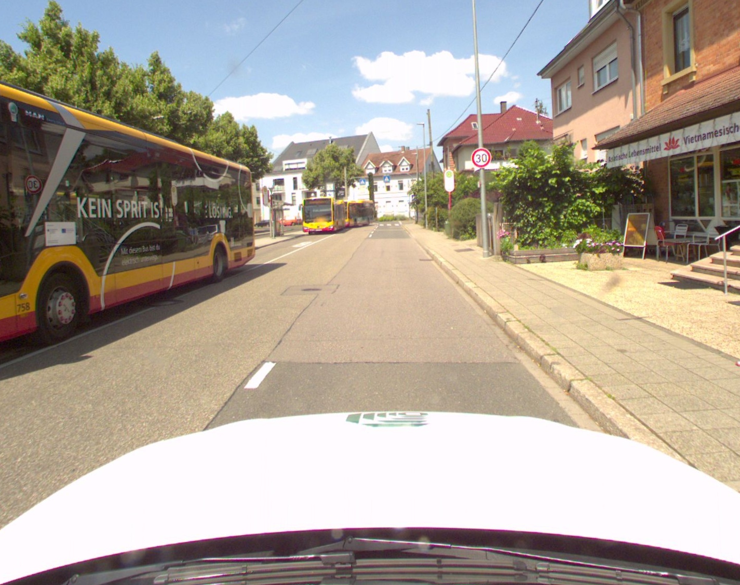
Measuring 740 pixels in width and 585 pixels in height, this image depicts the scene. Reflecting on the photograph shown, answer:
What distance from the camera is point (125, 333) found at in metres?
7.43

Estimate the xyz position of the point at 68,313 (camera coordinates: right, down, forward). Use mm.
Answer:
(-4042, 245, 6950)

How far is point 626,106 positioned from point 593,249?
6.75m

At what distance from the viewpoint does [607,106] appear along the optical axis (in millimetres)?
16274

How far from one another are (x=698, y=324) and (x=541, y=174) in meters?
8.61

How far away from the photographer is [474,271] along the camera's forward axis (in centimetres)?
1246

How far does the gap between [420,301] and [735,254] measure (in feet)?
18.8

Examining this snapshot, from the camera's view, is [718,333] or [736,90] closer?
[718,333]

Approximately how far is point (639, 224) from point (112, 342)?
12.2 m

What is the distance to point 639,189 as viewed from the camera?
13882mm

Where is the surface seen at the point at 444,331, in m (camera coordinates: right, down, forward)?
(1.00, 0.49, 6.91)

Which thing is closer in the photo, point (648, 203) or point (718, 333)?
point (718, 333)

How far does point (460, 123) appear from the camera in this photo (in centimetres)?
4995

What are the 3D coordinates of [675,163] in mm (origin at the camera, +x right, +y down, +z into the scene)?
(8761, -3646, 13910)

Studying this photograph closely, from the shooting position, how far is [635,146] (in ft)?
38.7

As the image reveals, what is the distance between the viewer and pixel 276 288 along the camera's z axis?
11614mm

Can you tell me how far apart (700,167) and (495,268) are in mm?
5366

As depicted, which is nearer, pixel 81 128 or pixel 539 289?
pixel 81 128

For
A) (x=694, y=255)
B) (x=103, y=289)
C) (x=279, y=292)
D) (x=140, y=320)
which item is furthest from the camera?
(x=694, y=255)

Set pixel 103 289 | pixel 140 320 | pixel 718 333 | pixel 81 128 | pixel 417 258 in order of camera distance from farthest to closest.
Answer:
pixel 417 258
pixel 140 320
pixel 103 289
pixel 81 128
pixel 718 333

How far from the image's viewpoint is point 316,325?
24.2 feet

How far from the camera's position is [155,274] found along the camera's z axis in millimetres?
9404

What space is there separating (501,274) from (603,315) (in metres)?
4.67
